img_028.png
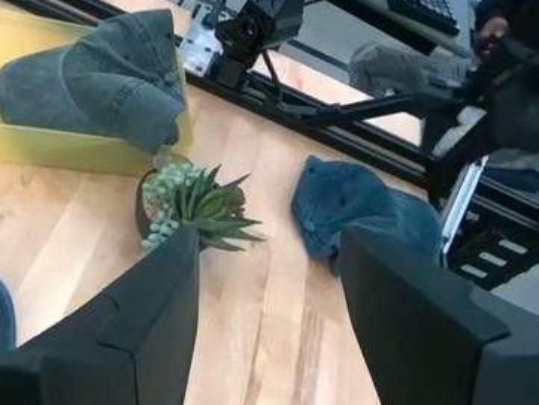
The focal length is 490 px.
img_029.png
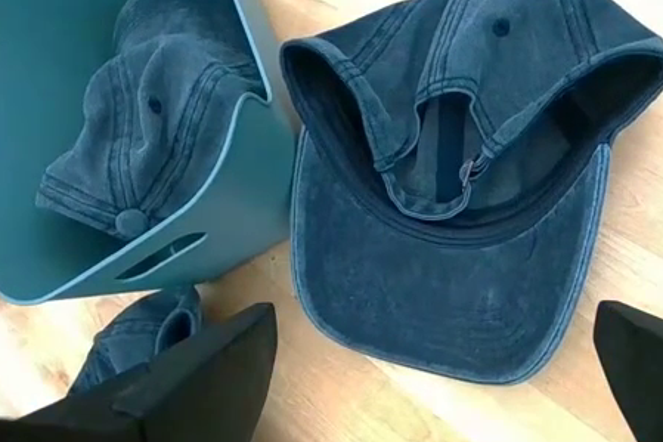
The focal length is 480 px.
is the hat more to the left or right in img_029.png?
right
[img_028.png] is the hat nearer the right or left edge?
left
